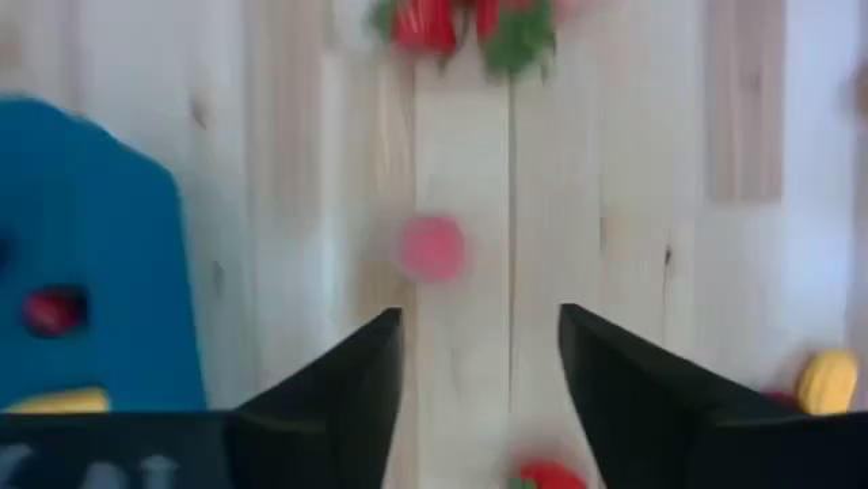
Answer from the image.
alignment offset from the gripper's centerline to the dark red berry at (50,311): 18.2 cm left, then 3.6 cm down
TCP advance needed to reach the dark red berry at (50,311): 7.4 cm
